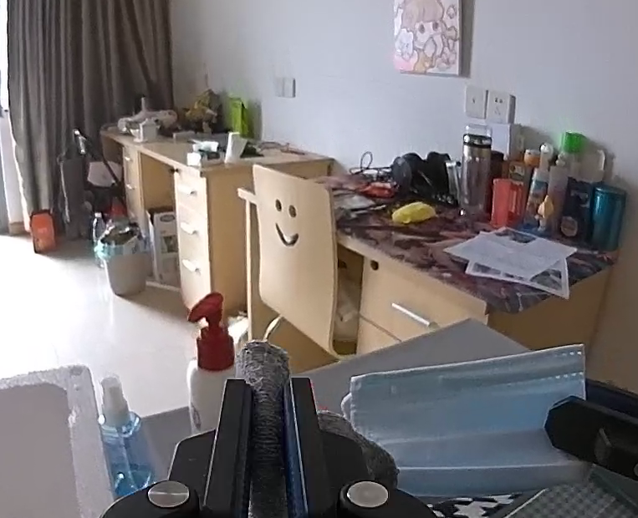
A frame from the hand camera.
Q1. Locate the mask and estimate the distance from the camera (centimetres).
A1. (471, 415), 16.3 cm

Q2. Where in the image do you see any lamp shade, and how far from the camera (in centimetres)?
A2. I can't find the lamp shade in this picture.

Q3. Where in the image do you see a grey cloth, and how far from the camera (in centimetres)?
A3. (266, 515), 10.0 cm

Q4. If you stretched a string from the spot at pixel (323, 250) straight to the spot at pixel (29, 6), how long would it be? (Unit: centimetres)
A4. 309.9 cm

